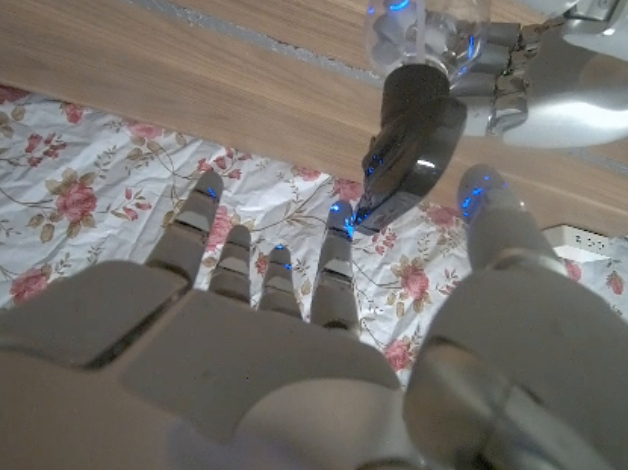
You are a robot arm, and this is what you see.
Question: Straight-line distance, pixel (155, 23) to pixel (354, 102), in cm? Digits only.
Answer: 24.3

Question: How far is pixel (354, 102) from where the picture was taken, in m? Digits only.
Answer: 0.445

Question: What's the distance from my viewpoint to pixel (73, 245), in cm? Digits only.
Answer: 52.1

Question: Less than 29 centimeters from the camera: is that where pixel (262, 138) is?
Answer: No.

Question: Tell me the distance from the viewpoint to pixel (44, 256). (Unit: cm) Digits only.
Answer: 51.0

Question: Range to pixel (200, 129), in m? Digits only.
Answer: 0.565

